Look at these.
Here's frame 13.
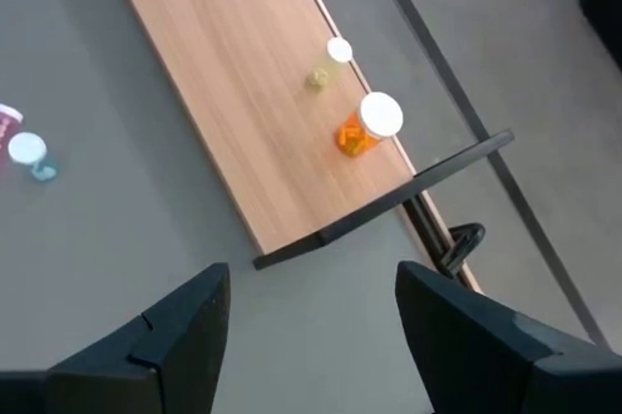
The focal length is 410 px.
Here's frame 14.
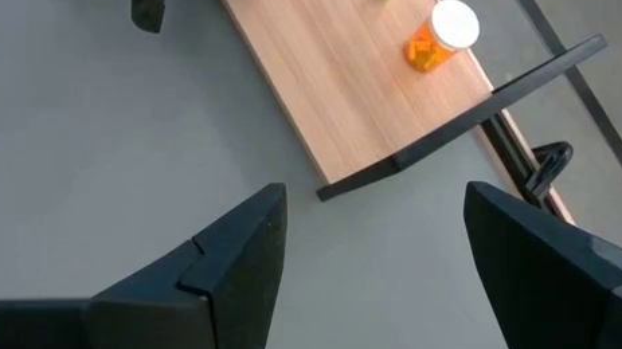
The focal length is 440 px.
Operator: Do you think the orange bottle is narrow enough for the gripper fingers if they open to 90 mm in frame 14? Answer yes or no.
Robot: yes
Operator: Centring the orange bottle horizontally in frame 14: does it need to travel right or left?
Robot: left
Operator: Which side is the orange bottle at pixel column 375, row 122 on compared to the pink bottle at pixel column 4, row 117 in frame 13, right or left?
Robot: right
